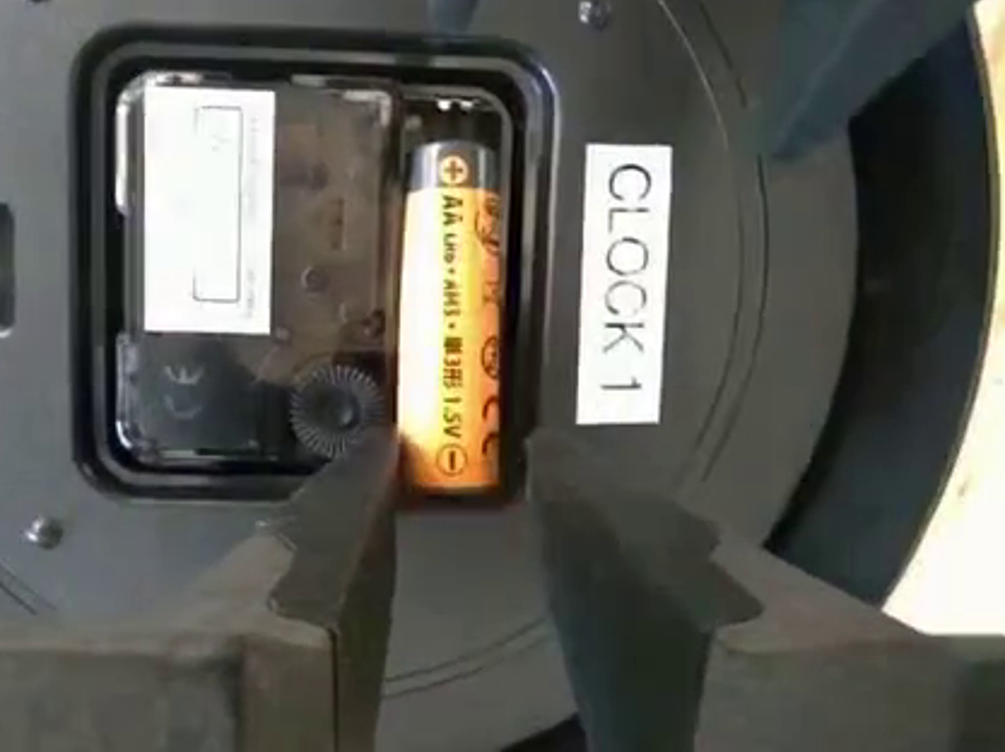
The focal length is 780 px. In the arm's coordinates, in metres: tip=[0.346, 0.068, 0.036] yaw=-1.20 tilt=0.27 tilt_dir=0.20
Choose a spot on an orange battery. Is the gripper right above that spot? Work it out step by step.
Orange battery: at (451, 256)
Where the gripper would land: (464, 461)
Offset right in the image ≈ -0.002 m
Offset up in the image ≈ 0.029 m
Image right, in the arm's axes = (cos(yaw), sin(yaw)) = (cos(-1.20), sin(-1.20)) = (0.362, -0.932)
Image up, in the arm's axes = (-sin(yaw), cos(yaw)) = (0.932, 0.362)
Move = offset right × image right + offset up × image up = -0.002 × (0.362, -0.932) + 0.029 × (0.932, 0.362) = (0.026, 0.012) m
Target = tip + move = (0.346, 0.068) + (0.026, 0.012) = (0.372, 0.080) m
Length of the move = √(0.026² + 0.012²) = 0.029 m
Lined up (within 0.02 m)? 0.029 ≥ 0.02, so no
